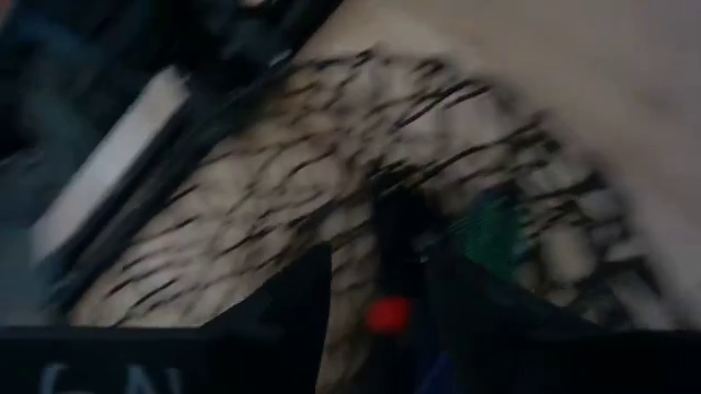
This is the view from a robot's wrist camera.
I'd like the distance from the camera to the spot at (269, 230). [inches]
around 12.9 in
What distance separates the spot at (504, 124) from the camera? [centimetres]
around 25.4 cm
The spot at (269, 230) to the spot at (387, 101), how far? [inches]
around 6.2 in
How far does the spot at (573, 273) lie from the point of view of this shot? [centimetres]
around 21.2 cm
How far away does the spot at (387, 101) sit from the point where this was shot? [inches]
around 12.0 in
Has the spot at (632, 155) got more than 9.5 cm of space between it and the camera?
yes
